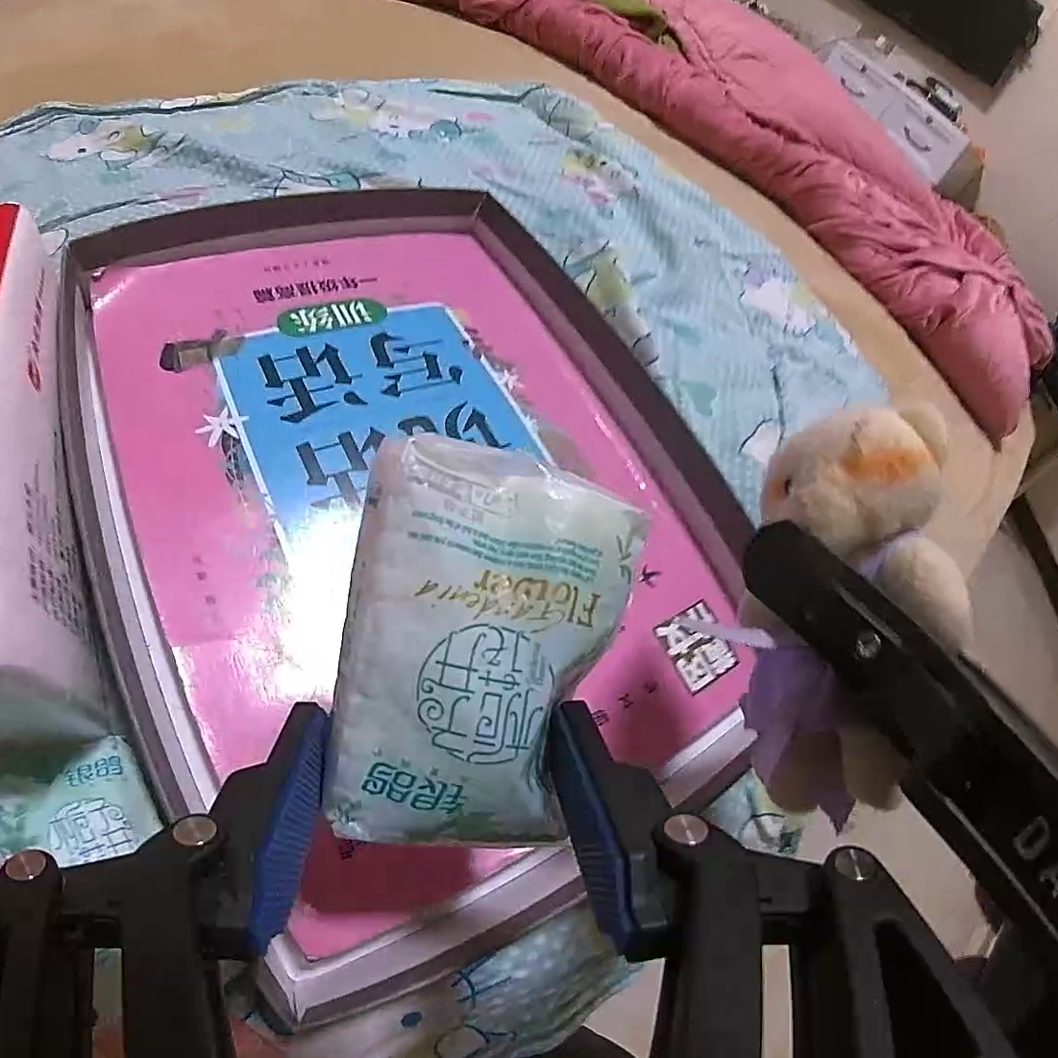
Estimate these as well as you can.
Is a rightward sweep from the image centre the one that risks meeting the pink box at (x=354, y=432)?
no
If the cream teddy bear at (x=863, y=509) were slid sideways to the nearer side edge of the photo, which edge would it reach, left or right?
right
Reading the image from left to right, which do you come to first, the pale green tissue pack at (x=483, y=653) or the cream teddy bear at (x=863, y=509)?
the pale green tissue pack
